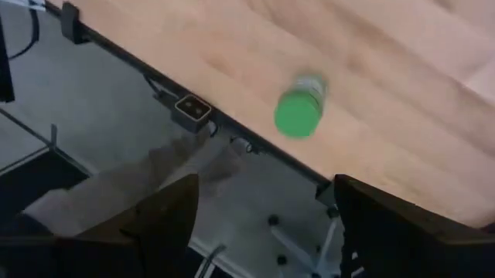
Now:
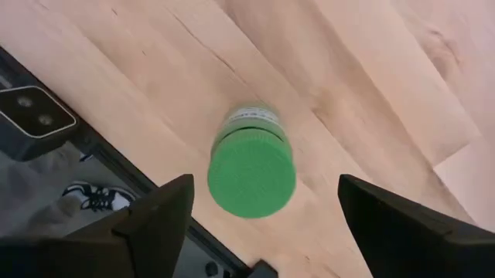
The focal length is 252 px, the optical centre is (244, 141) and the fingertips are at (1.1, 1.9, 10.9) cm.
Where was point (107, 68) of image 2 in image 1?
[219, 74]
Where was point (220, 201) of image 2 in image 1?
[281, 130]
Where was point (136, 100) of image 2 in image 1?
[237, 88]
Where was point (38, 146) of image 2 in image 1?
[198, 125]
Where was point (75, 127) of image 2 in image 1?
[211, 112]
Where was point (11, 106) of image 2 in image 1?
[184, 107]
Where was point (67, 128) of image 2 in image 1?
[208, 113]
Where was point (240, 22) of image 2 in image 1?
[283, 25]
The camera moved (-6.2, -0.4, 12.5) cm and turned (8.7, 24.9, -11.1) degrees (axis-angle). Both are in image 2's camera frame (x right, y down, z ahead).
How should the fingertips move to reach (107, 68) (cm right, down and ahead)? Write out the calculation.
Match in image 1: (219, 74)
Lens distortion: small
Without the rotation = (219, 74) rotated by (-8.7, -24.9, 11.1) degrees = (111, 92)
Shift in y = 92 − 68 = 24 px
Pixels from centre = 92 − 141 = -49 px
Depth = (focal length × move down − pixels from centre × move ahead) ÷ shift = (252 × (-0.4) − (-49) × 12.5) ÷ 24 = (-100.8 − (-612.5)) ÷ 24 = 511.7 ÷ 24 = 21.3 cm
Right of the camera = (x − centre x) × depth ÷ focal length = (107 − 244) × 21.3 ÷ 252 = -11.6 cm
Down from the camera = (y − centre y) × depth ÷ focal length = (68 − 141) × 21.3 ÷ 252 = -6.2 cm
From the fingertips = (right, down, depth) − fingertips = (-11.6, -6.2, 21.3) − (1.1, 1.9, 10.9) = (-12.7, -8.1, 10.4) cm
If I closed now, would that point be between the fingertips? no
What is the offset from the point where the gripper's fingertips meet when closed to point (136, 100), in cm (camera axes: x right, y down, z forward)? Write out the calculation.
Match in image 1: (237, 88)
Lens distortion: small
Without the rotation = (237, 88) rotated by (-8.7, -24.9, 11.1) degrees = (129, 112)
Shift in y = 112 − 100 = 12 px
Pixels from centre = 112 − 141 = -29 px
Depth = (focal length × move down − pixels from centre × move ahead) ÷ shift = (252 × (-0.4) − (-29) × 12.5) ÷ 12 = (-100.8 − (-362.5)) ÷ 12 = 261.7 ÷ 12 = 21.8 cm
Right of the camera = (x − centre x) × depth ÷ focal length = (136 − 244) × 21.8 ÷ 252 = -9.3 cm
Down from the camera = (y − centre y) × depth ÷ focal length = (100 − 141) × 21.8 ÷ 252 = -3.5 cm
From the fingertips = (right, down, depth) − fingertips = (-9.3, -3.5, 21.8) − (1.1, 1.9, 10.9) = (-10.4, -5.4, 10.9) cm
If I closed now, would that point be between the fingertips? no
